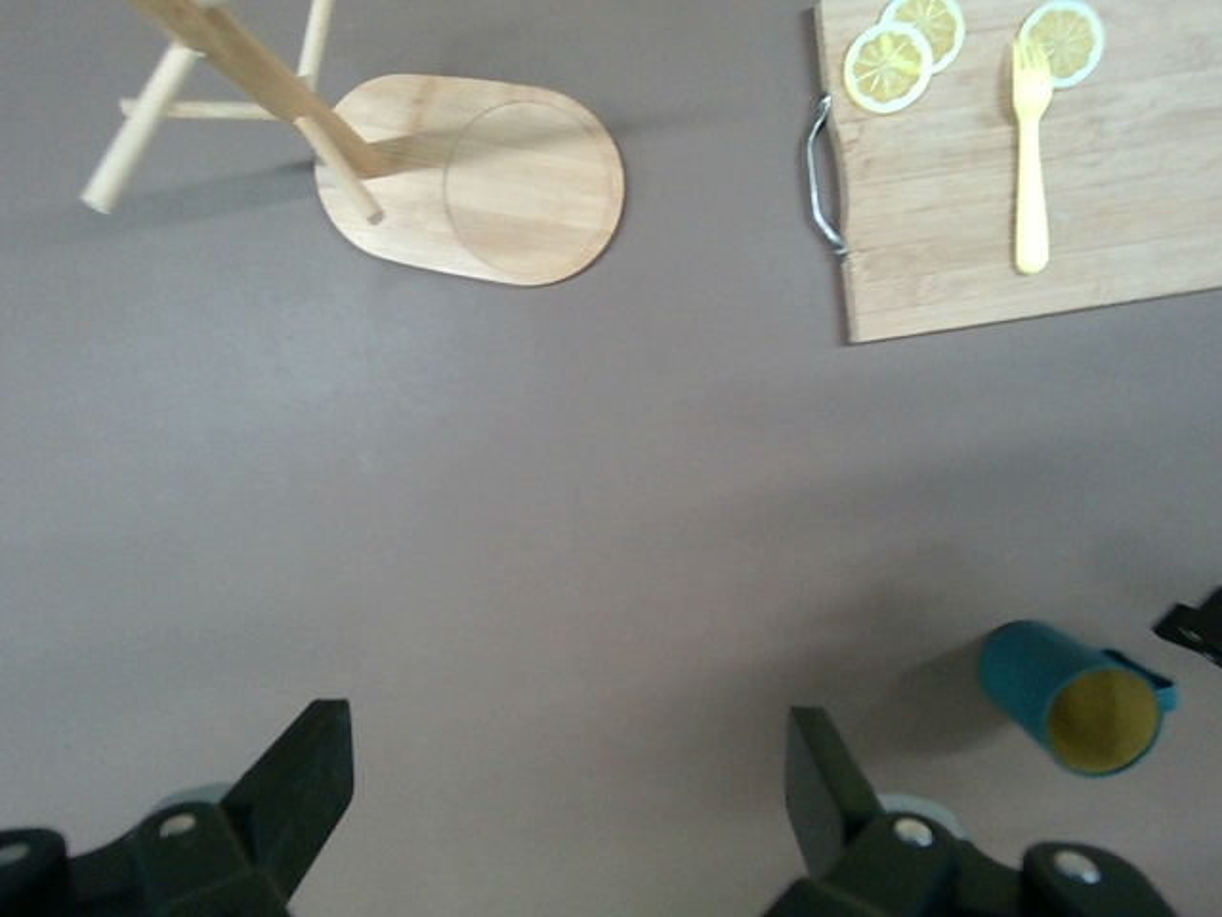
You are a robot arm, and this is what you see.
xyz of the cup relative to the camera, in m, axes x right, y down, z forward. 0.362, 0.176, 0.534
